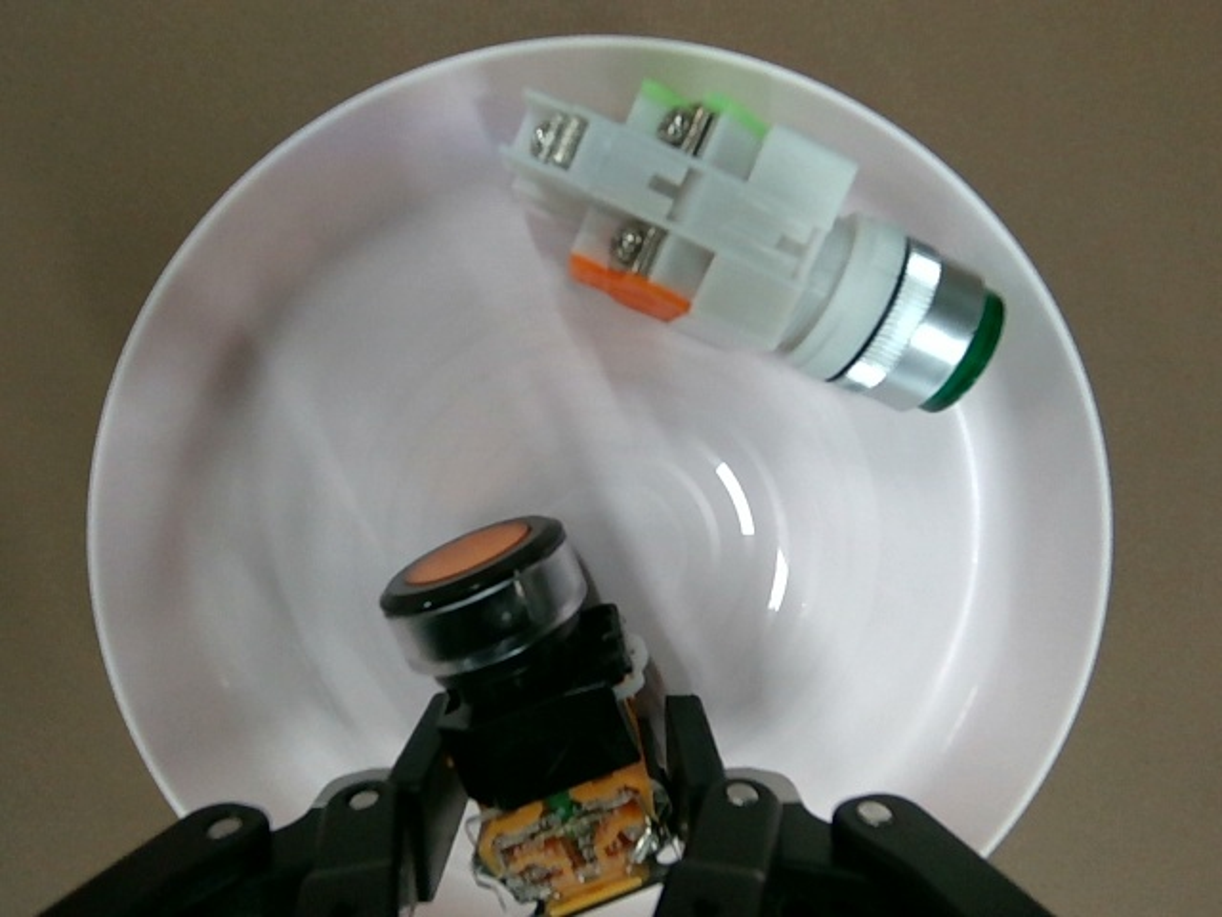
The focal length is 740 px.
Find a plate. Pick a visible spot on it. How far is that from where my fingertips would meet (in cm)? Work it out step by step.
Where the fingertips would meet: at (566, 730), depth ≈ 16.4 cm
Plate: at (371, 371), depth ≈ 14.1 cm
Forward = object depth - fingertip depth = 14.1 - 16.4 = -2.3 cm
Right of the fingertips ≈ -3.6 cm
Down from the fingertips ≈ -7.7 cm
Straight-line distance = √(forward² + right² + down²) = √((-2.3)² + (-3.6)² + (-7.7)²) = 8.8 cm
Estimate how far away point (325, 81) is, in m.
0.135
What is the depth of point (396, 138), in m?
0.124
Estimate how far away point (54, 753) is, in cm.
15.4
